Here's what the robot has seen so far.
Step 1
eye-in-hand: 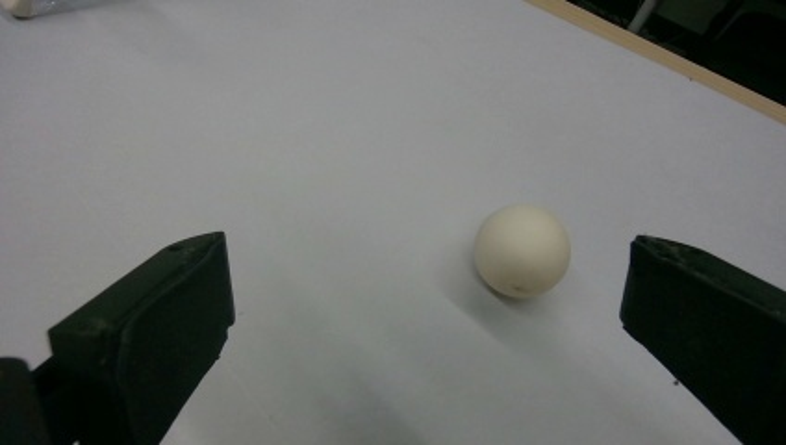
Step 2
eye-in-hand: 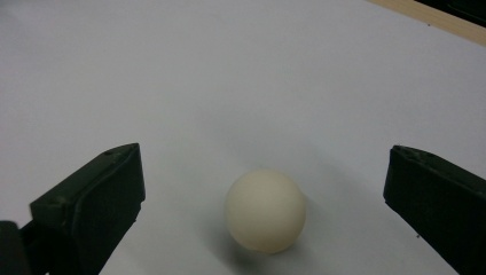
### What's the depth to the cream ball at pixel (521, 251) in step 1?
0.160 metres

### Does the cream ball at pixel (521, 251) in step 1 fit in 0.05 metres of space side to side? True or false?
true

